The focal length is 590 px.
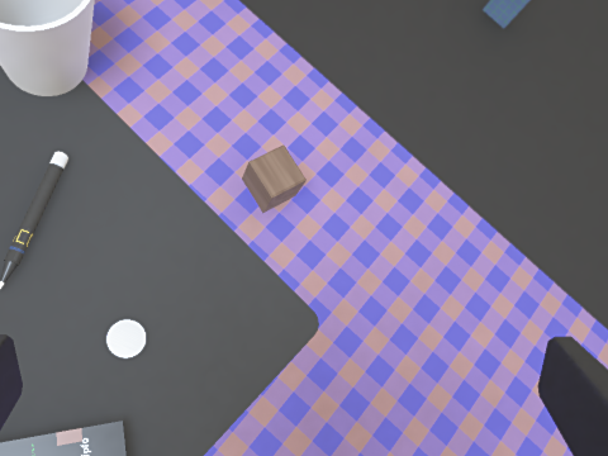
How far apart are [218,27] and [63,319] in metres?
0.24

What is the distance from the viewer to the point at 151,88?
421 millimetres

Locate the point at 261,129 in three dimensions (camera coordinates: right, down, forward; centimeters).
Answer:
(-3.1, -7.2, 43.4)

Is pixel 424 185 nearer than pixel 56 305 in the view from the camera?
No

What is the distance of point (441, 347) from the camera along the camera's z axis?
417 millimetres

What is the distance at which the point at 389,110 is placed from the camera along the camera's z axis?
62.73 inches

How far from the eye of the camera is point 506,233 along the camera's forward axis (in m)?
1.57

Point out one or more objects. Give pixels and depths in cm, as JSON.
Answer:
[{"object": "coin", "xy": [126, 338], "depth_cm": 36.1}, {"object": "block", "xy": [272, 179], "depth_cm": 38.8}, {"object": "pen", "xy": [33, 215], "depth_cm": 36.3}]

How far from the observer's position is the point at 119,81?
416 mm

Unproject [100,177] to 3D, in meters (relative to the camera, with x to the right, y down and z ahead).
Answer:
(-0.136, -0.033, 0.391)

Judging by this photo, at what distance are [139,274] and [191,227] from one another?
47mm

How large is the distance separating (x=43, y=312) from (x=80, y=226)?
0.194 feet

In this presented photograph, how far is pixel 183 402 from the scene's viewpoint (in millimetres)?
360

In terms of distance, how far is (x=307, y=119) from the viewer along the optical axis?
44.7 centimetres

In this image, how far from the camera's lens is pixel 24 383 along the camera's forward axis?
0.34 m

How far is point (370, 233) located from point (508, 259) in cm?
11.1
